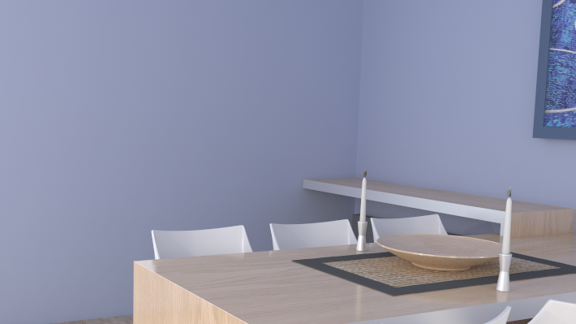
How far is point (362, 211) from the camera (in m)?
3.021
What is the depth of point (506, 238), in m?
2.352
